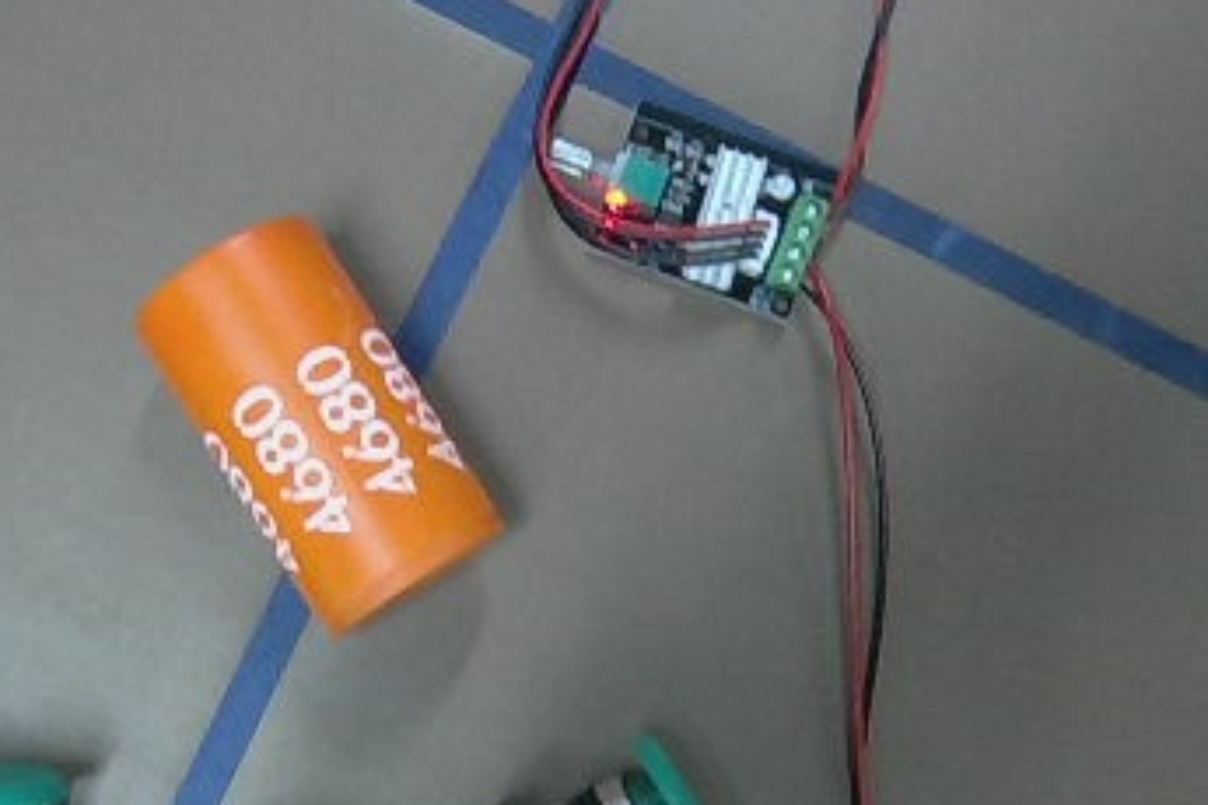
Prompt: how long the orange cylinder at [316, 421] is? Answer in meters. Leave out the unit.
Response: 0.081

Prompt: Edge to edge, how wide is the orange cylinder at [316, 421]? Answer in meters. Leave out the unit.
Response: 0.043

